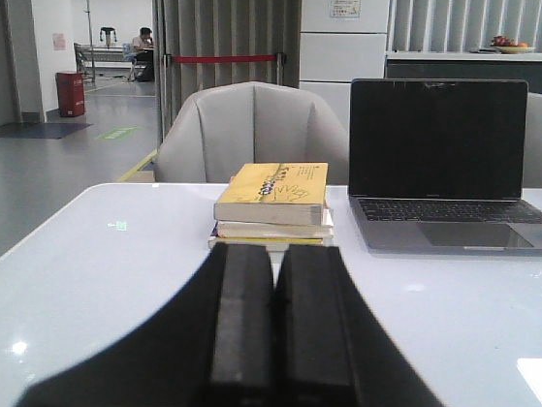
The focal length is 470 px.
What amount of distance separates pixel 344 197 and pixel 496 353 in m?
0.443

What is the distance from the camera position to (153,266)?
0.602m

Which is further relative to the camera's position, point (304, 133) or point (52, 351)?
point (304, 133)

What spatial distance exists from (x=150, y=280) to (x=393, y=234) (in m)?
0.332

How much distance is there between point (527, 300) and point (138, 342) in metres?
0.546

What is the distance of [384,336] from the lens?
0.275 ft

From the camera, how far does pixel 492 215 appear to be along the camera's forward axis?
748 mm

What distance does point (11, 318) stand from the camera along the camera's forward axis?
1.616 feet

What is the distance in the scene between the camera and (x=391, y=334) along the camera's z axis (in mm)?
468

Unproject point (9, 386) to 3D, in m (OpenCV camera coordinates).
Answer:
(-0.212, 0.147, 0.401)

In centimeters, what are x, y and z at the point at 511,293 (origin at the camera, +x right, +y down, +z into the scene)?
(27.0, 10.0, 54.3)

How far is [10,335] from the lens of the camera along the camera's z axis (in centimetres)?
46.5

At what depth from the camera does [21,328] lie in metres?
0.476

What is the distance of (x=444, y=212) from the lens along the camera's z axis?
75.5cm

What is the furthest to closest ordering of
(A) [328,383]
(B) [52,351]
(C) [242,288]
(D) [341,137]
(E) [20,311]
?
(D) [341,137] > (E) [20,311] > (B) [52,351] > (C) [242,288] > (A) [328,383]

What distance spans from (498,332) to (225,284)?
1.479 feet

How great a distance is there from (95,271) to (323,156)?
672 millimetres

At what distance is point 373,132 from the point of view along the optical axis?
2.661 ft

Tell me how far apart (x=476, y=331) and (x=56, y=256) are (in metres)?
0.503

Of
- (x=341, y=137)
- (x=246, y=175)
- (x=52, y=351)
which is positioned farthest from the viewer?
(x=341, y=137)

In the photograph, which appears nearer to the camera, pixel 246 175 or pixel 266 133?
pixel 246 175

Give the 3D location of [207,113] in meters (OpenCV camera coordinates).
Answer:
(-0.154, -0.219, 1.152)

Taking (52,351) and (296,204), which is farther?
(296,204)
